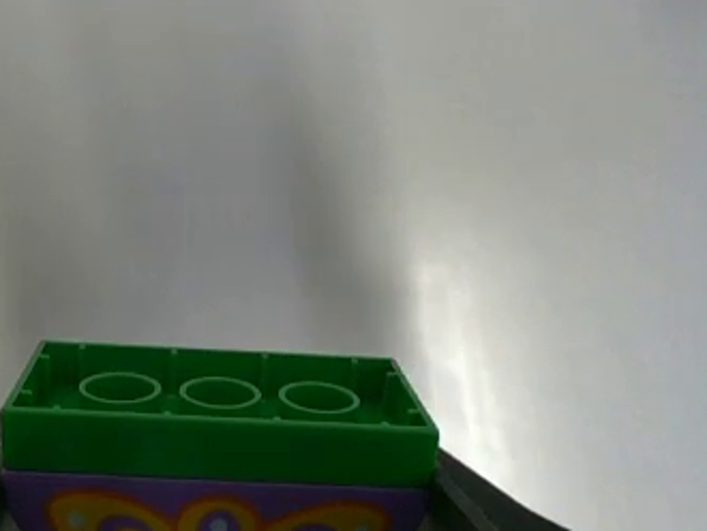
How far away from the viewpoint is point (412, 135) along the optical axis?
26.5 cm

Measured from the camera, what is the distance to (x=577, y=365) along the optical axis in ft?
0.881

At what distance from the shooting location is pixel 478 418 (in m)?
0.267

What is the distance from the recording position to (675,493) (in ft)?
0.888

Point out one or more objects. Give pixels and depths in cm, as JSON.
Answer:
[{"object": "green lego", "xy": [217, 418], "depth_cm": 11.6}]

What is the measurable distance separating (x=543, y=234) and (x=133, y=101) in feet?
0.433

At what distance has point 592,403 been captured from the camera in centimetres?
26.9

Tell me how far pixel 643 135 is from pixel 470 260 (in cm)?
6.2

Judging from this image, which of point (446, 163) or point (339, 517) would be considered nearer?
point (339, 517)

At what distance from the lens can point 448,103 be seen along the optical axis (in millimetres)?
265

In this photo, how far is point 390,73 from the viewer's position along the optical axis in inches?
10.42

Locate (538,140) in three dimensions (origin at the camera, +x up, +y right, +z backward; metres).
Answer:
(0.037, 0.055, -0.267)

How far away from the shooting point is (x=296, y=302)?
264 millimetres

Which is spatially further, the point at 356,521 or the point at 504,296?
the point at 504,296

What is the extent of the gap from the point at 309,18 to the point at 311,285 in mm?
81

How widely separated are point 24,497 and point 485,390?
0.176m

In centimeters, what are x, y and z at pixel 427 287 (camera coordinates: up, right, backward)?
(-0.7, 2.2, -26.6)
